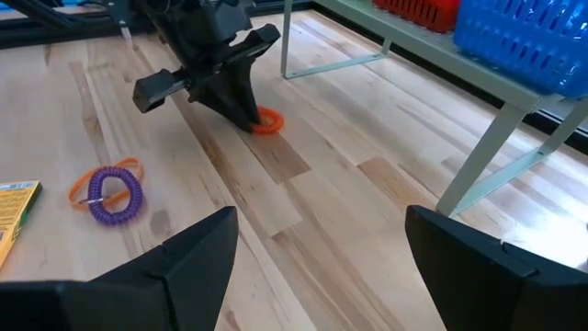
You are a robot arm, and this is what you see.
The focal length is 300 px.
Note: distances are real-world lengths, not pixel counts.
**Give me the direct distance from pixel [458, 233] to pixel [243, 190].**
22.8 centimetres

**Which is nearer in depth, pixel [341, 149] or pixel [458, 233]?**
pixel [458, 233]

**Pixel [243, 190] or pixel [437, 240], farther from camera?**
pixel [243, 190]

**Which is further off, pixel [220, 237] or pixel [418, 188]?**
pixel [418, 188]

